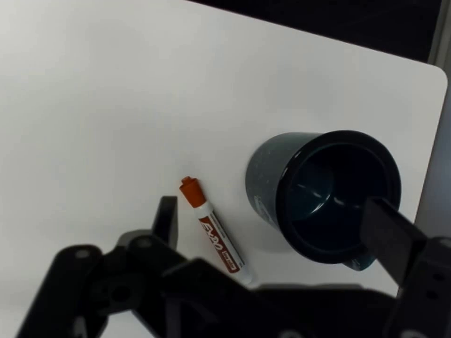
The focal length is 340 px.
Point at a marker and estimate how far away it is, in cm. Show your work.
Position in the image: (221, 237)
Edges: (184, 178), (246, 283)
Apparent size = √((246 − 184)² + (283 − 178)²) = 122 px
True size ≈ 12.4 cm
Depth = focal length × true size / apparent size = 340 × 12.4 / 122 = 34.6 cm
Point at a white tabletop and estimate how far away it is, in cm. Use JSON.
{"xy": [418, 78], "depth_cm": 35.8}
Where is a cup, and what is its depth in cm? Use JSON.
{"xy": [267, 174], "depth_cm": 27.7}
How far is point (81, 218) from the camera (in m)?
0.313
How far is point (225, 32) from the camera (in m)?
0.314
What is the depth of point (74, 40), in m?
0.291
